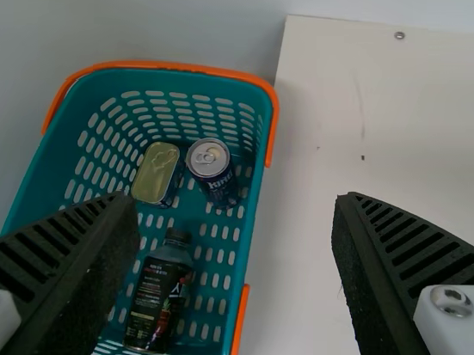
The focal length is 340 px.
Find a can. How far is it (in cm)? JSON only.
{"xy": [209, 156], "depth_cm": 42.2}
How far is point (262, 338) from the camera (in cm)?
35.5
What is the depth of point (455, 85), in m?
0.46
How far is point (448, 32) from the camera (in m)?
0.49
